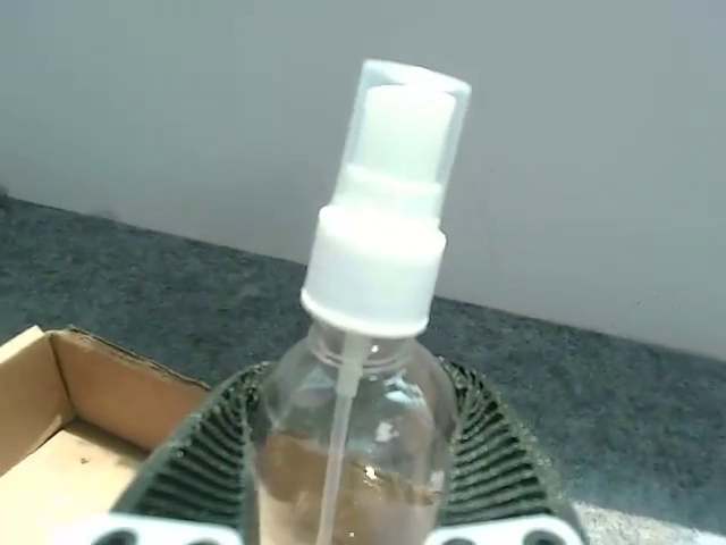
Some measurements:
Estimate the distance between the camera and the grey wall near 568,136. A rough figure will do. 22 centimetres
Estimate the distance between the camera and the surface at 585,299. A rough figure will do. 26 centimetres
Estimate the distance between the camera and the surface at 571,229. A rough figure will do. 24 centimetres
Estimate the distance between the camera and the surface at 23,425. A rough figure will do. 16 centimetres
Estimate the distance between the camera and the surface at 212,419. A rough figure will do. 10 centimetres
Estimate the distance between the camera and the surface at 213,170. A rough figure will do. 26 centimetres
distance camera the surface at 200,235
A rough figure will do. 28 centimetres
